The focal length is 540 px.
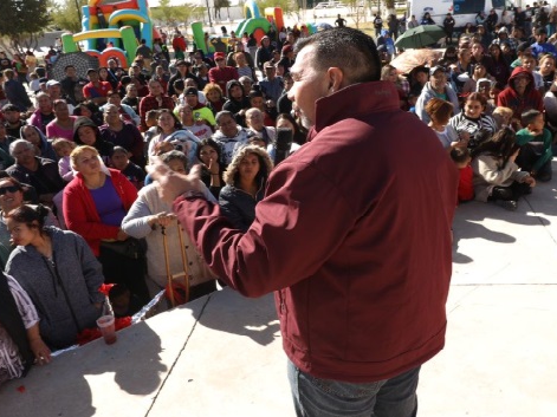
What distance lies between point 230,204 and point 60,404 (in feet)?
5.22

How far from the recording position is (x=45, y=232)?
12.2ft

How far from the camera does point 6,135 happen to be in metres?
7.78

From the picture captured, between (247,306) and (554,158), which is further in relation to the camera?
(554,158)

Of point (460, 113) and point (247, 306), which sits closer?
point (247, 306)

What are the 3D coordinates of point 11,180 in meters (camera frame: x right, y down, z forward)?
(-2.22, -0.24, 4.68)

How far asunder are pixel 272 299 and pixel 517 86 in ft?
18.6

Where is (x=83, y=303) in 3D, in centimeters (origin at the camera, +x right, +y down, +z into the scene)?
(-131, 64, 377)

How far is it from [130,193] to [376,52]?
3.77 metres

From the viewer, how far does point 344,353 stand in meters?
1.55

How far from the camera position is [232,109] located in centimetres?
896

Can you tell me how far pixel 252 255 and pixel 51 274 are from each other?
271 cm

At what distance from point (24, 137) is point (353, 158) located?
6.53 meters

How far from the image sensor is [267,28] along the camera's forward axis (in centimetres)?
2465

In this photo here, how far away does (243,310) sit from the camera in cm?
377

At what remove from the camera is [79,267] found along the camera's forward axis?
371 cm

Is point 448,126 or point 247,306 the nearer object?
point 247,306

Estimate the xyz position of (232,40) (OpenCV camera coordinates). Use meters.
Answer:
(-1.84, -6.81, 22.11)

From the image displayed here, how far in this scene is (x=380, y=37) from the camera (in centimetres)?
2204

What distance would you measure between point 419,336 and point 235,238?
663mm

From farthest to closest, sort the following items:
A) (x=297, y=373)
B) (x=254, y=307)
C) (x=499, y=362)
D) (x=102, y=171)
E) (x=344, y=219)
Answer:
(x=102, y=171) > (x=254, y=307) > (x=499, y=362) > (x=297, y=373) > (x=344, y=219)

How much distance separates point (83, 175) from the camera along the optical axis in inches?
183

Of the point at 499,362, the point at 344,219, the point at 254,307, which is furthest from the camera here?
the point at 254,307
